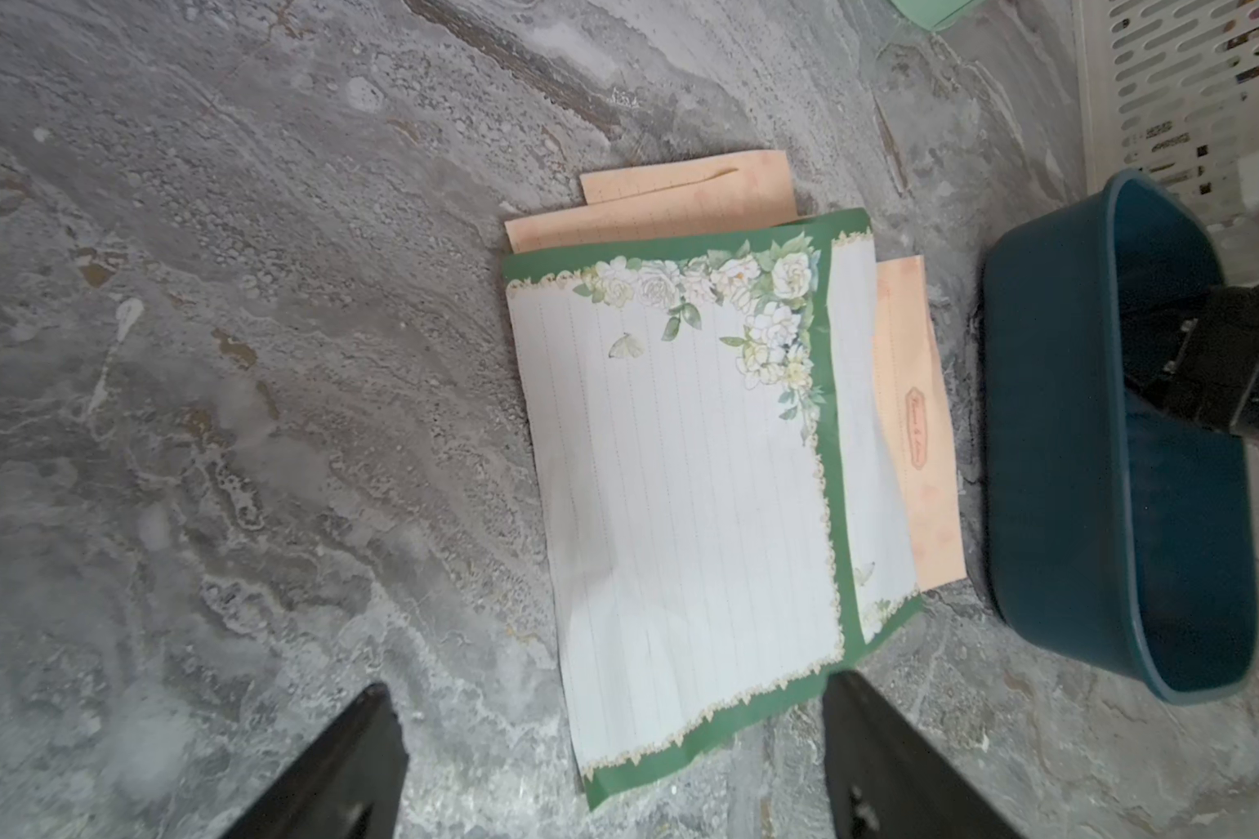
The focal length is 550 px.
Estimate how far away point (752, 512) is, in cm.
20.0
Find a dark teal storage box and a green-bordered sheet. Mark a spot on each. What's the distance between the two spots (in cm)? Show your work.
Dark teal storage box: at (1119, 519), depth: about 23.9 cm
Green-bordered sheet: at (727, 529), depth: about 19.6 cm
Difference across the image: about 18.1 cm
Depth difference = 23.9 - 19.6 = 4.3 cm
Distance = sqrt(difference across the image^2 + depth difference^2) = sqrt(18.1^2 + 4.3^2) = 18.6 cm
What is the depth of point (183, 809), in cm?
13.3
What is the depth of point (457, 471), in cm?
17.1
